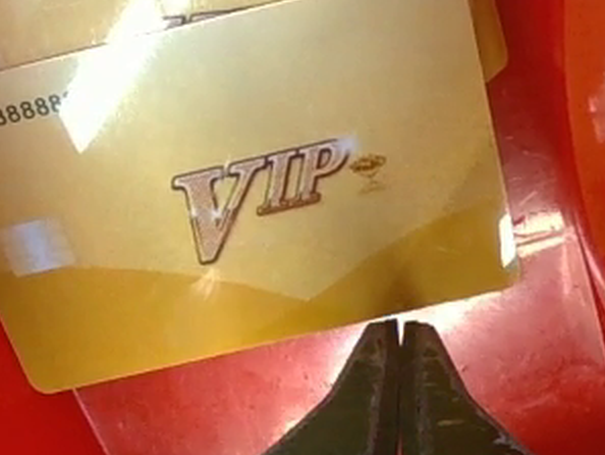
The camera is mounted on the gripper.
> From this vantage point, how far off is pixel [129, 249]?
14.4 cm
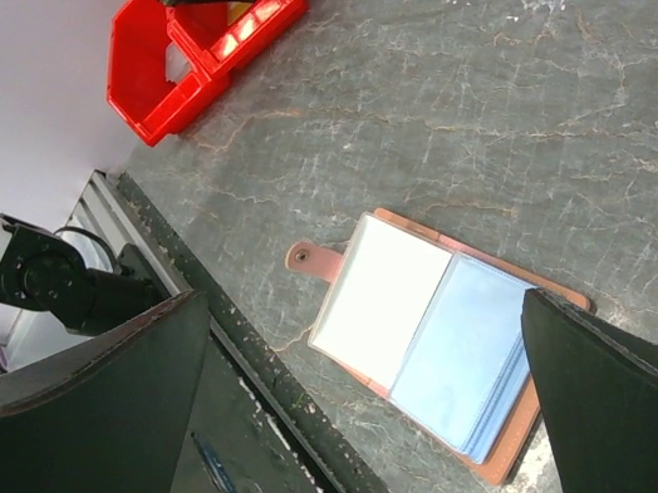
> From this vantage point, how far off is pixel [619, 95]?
27.9 cm
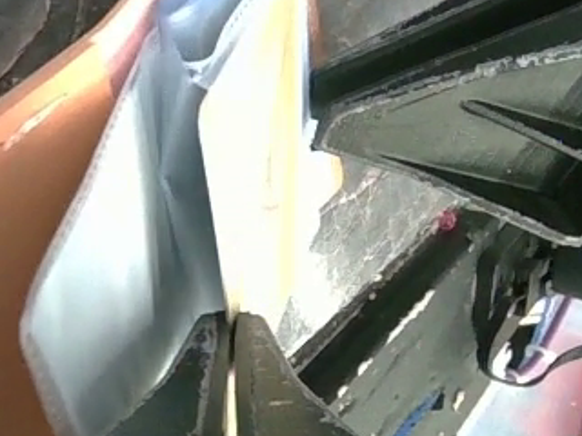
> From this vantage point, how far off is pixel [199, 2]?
13.5 cm
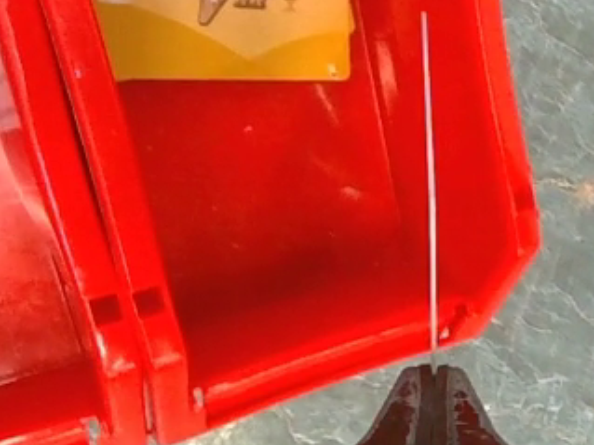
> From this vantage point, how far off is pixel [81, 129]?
19.9 cm
